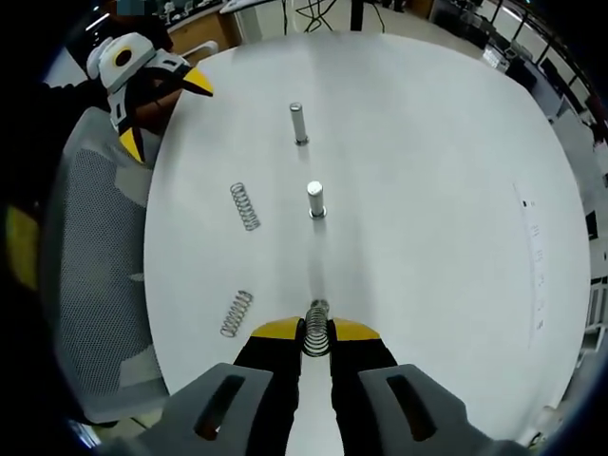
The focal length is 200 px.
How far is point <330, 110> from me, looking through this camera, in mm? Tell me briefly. Looks like 230 mm.
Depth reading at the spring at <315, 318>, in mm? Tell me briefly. Looks like 125 mm.
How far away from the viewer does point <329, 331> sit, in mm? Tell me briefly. About 103 mm.
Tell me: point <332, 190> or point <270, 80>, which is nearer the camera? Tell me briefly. That's point <332, 190>.
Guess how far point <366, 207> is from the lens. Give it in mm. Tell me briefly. It's roughly 198 mm from the lens.
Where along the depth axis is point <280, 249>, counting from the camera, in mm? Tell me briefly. 195 mm.
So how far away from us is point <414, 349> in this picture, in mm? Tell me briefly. Depth: 163 mm.
